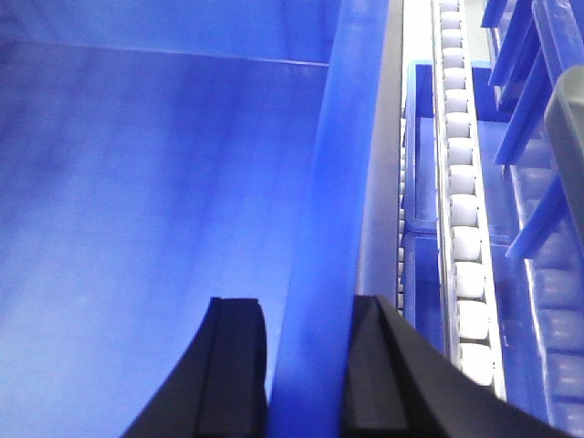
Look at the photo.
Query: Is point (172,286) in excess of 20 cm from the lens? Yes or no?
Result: yes
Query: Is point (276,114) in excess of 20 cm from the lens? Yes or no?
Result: yes
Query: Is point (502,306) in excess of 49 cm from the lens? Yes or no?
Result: no
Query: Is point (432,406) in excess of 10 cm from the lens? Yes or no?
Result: no
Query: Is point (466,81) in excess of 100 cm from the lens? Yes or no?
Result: no
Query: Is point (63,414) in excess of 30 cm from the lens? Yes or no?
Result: no
